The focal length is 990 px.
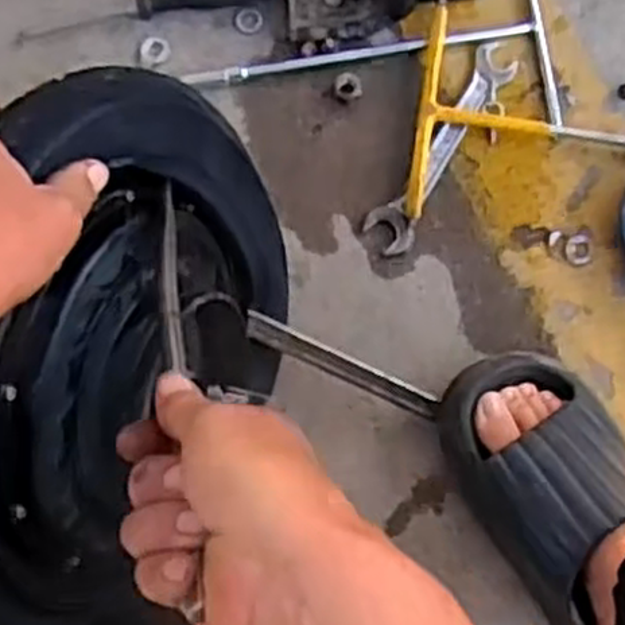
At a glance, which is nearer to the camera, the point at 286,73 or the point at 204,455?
the point at 204,455

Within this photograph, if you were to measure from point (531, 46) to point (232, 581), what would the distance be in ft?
1.86

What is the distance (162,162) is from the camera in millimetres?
553

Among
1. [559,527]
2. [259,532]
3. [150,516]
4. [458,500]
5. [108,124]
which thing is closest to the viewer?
[259,532]

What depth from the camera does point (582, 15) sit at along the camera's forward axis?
784mm

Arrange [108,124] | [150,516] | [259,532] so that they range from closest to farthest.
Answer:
1. [259,532]
2. [150,516]
3. [108,124]

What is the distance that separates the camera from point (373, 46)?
78.6 centimetres

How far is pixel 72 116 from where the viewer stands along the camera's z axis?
47.5cm

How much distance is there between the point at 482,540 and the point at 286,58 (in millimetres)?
404

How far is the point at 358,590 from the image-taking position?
1.042 ft

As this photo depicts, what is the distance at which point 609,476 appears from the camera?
2.194ft

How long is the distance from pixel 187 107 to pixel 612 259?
0.37 meters

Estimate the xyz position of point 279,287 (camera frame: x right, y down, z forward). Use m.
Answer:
(-0.023, -0.018, 0.714)

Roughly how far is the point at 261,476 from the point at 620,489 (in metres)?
0.40

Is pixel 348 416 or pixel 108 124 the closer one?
pixel 108 124

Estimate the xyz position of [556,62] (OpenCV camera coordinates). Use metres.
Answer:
(0.194, -0.198, 0.775)

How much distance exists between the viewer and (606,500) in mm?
655

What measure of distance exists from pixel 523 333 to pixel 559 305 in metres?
0.04

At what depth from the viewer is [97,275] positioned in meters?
0.52

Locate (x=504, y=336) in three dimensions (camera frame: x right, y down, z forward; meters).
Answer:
(0.148, 0.018, 0.752)

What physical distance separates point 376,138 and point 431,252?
0.338 feet

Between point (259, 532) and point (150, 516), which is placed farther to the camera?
point (150, 516)

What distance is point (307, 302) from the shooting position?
0.76m
